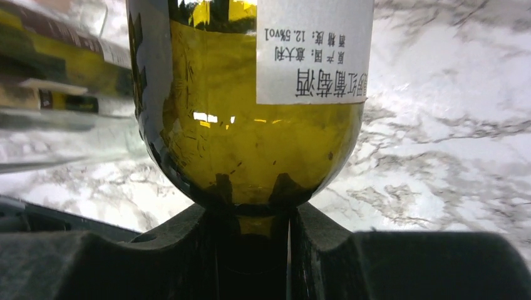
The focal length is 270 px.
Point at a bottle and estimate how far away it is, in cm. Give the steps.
Pixel: (80, 65)
Edge pixels: (50, 89), (73, 28)
Size in pixels = √((73 - 50)² + (89 - 28)²) = 65 px
Physical size ≈ 7.1 cm
Distance from the camera = focal length · physical size / size in pixels = 270 · 7.1 / 65 = 29.5 cm
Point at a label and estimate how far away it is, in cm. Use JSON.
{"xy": [314, 34], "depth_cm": 7.4}
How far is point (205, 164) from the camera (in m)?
0.084
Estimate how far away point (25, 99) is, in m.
0.301
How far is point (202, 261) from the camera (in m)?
0.087
